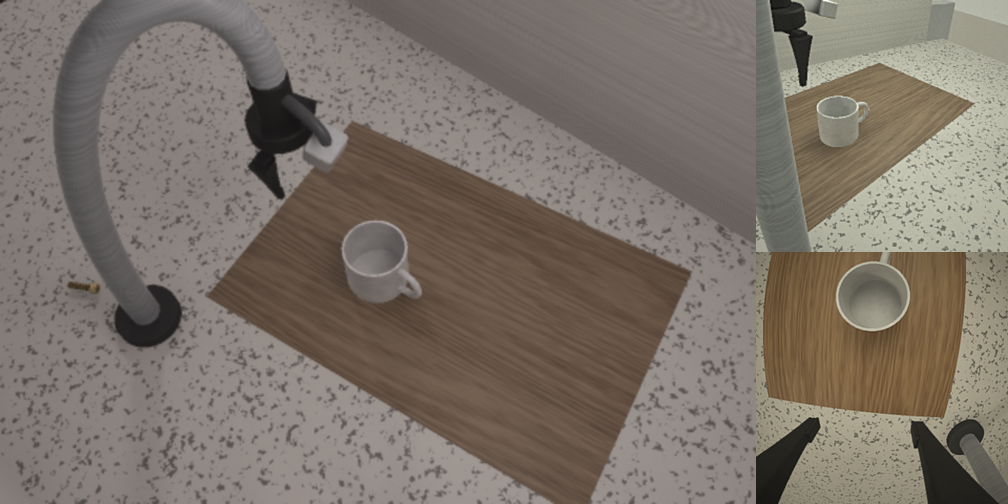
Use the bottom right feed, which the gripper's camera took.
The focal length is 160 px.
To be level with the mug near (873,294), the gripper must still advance 17.7 cm.
